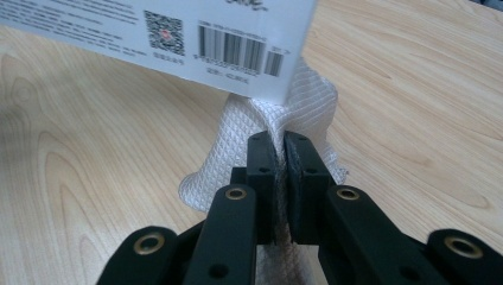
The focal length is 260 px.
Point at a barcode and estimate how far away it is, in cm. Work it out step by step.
Position in the image: (231, 49)
Edge pixels: (199, 40), (262, 57)
Size in pixels = √((262 - 199)² + (57 - 40)²) = 65 px
Actual size ≈ 2.4 cm
Distance from the camera = focal length × actual size / size in pixels = 260 × 2.4 / 65 = 9.6 cm
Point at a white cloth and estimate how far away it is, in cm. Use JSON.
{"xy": [252, 115], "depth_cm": 10.8}
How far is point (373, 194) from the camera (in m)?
0.179
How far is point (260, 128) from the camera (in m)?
0.109
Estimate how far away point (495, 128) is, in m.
0.206
